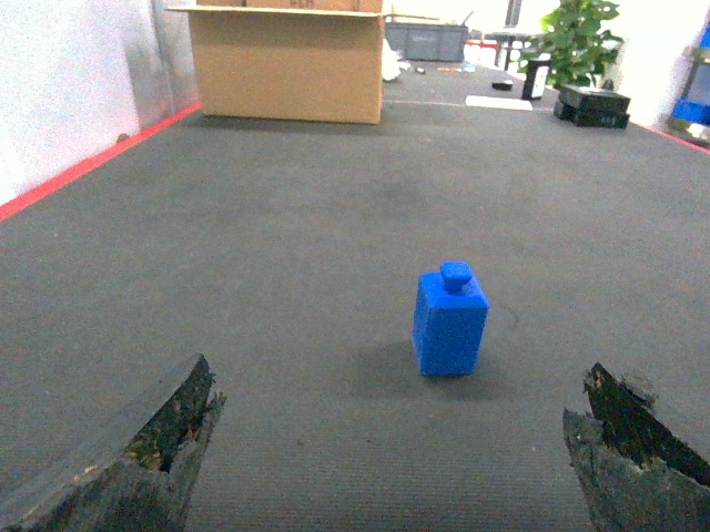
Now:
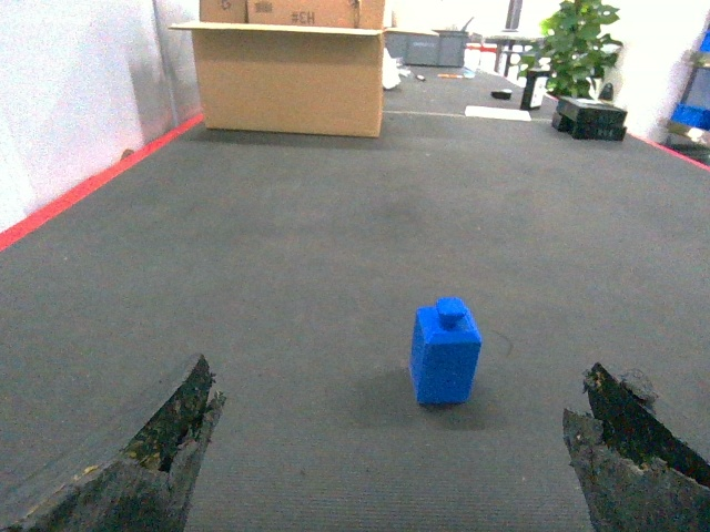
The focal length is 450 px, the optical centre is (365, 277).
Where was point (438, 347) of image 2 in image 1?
[443, 312]
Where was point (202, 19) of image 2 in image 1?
[199, 3]
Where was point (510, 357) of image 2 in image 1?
[516, 330]
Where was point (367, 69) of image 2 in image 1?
[367, 54]
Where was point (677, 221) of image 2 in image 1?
[683, 202]
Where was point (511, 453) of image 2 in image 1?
[520, 424]
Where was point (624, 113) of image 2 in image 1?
[627, 100]
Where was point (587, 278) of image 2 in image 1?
[593, 255]
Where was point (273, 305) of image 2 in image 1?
[270, 279]
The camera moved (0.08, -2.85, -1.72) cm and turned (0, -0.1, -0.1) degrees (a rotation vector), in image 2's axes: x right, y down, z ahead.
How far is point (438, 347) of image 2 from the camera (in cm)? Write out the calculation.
Match in image 1: (443, 312)
Lens distortion: small
Without the rotation = (443, 312) rotated by (0, 0.1, 0.1) degrees = (444, 312)
Disparity in y = 312 − 347 = -35 px
Pixels from centre = 312 − 277 = 35 px
Depth = (focal length × move down − pixels from centre × move ahead) / disparity = (450 × (-2.85) − 35 × (-1.72)) / (-35) = (-1282.5 − (-60.2)) / (-35) = -1222.3 / (-35) = 34.9 cm
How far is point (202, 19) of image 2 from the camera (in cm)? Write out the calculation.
Match in image 1: (199, 3)
Lens distortion: small
Without the rotation = (199, 3) rotated by (0, 0.1, 0.1) degrees = (200, 3)
Disparity in y = 3 − 19 = -16 px
Pixels from centre = 3 − 277 = -274 px
Depth = (focal length × move down − pixels from centre × move ahead) / disparity = (450 × (-2.85) − (-274) × (-1.72)) / (-16) = (-1282.5 − 471.28) / (-16) = -1753.78 / (-16) = 109.6 cm
